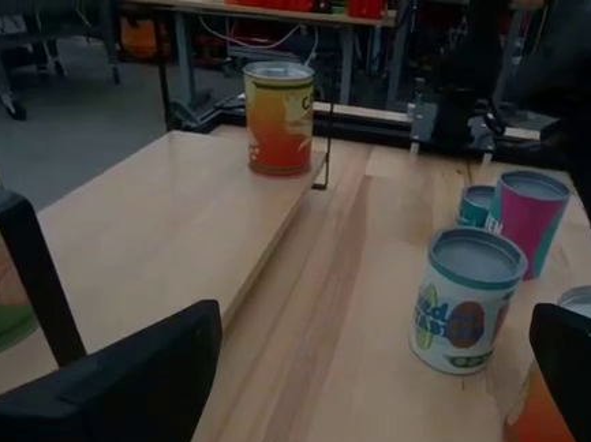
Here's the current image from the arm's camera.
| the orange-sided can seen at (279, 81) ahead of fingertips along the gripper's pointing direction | 0.329 meters |
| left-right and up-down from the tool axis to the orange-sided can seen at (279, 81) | 0.072 meters to the left; 0.062 meters up |
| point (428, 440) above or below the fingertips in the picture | below |
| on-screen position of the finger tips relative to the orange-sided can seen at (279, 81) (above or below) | below |
